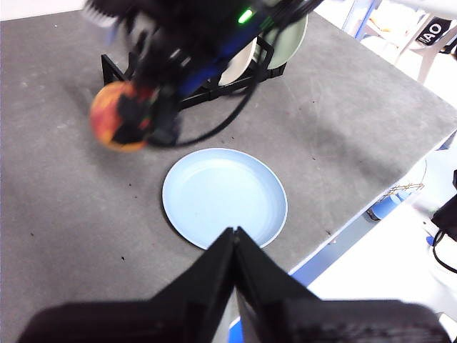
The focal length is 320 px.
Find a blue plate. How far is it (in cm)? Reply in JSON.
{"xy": [218, 189], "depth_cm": 53.1}
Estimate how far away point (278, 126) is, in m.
0.665
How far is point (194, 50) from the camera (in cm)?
29.1
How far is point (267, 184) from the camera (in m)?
0.550
